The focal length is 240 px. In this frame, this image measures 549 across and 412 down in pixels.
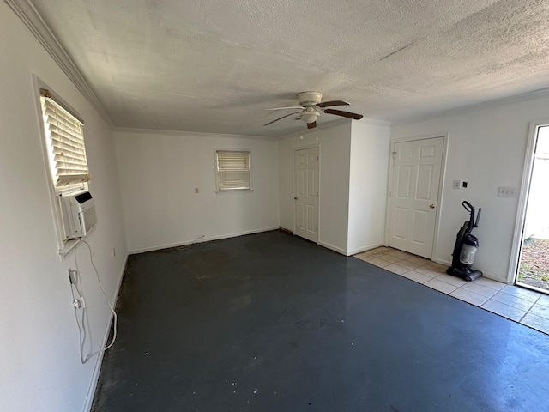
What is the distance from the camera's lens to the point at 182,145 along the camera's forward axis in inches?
178

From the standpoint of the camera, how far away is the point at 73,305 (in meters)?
1.49

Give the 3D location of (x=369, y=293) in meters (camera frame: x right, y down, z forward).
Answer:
(1.15, 1.07, 2.85)

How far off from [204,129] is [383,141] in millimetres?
3219

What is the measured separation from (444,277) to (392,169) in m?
1.92

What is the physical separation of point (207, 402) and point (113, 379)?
0.76m

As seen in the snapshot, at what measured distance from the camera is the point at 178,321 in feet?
7.89

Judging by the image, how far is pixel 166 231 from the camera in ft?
15.1

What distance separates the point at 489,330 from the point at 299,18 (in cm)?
300

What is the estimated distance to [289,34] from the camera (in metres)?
1.42

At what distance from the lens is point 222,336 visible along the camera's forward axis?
7.11ft

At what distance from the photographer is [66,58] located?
1.67m

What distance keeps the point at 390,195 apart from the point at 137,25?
4.25 meters

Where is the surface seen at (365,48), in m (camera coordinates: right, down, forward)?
(0.62, -1.06, 1.59)

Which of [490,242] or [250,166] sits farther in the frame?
[250,166]

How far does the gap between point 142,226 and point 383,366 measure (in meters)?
4.27

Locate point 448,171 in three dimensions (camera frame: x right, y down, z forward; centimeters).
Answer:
(257, -51, 348)

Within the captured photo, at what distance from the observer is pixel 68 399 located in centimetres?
126

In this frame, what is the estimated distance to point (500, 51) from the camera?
5.41 ft

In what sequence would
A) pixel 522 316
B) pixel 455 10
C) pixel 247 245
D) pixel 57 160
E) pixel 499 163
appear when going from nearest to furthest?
pixel 455 10, pixel 57 160, pixel 522 316, pixel 499 163, pixel 247 245

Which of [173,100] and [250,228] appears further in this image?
[250,228]

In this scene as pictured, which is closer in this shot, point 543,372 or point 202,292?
point 543,372

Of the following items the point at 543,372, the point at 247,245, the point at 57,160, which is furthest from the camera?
the point at 247,245
